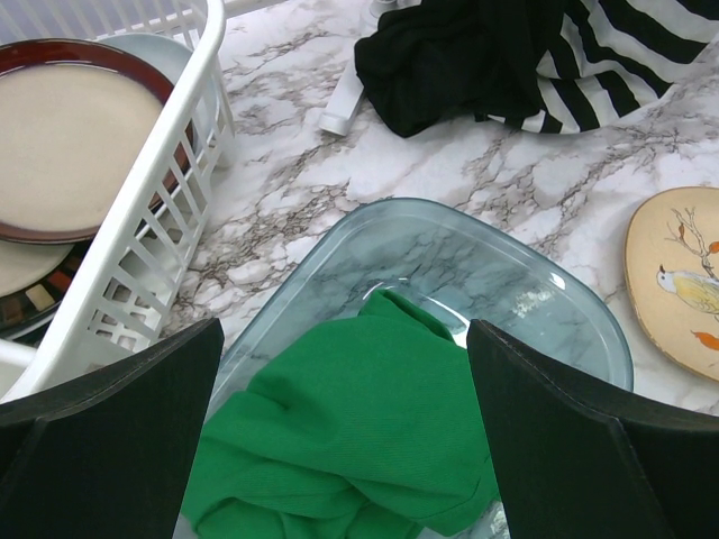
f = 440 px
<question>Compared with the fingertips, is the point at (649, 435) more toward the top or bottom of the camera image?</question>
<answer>The point at (649, 435) is closer to the bottom edge than the fingertips.</answer>
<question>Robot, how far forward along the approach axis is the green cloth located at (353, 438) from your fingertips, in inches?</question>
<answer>Approx. 0.4 inches.</answer>
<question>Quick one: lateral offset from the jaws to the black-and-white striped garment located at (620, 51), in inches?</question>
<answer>Looks like 9.0 inches right.</answer>
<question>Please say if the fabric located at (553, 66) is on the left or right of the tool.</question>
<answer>Going by the photo, right.</answer>
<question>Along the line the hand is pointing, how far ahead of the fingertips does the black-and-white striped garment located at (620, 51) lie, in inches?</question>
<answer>Around 12.1 inches to go.</answer>
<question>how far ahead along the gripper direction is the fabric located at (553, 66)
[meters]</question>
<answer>About 0.364 meters, forward only.</answer>
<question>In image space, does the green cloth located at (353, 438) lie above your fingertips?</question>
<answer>No.</answer>
